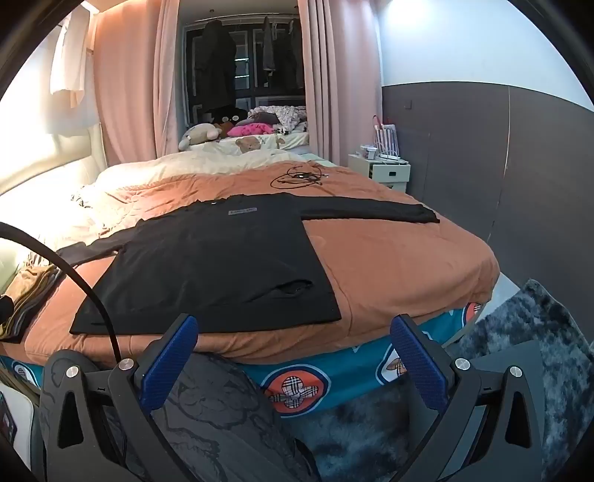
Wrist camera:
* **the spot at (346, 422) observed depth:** 49.9 centimetres
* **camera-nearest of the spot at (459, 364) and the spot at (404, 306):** the spot at (459, 364)
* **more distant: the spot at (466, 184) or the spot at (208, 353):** the spot at (466, 184)
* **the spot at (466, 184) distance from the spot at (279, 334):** 179.2 centimetres
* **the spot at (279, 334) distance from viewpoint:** 32.0 centimetres
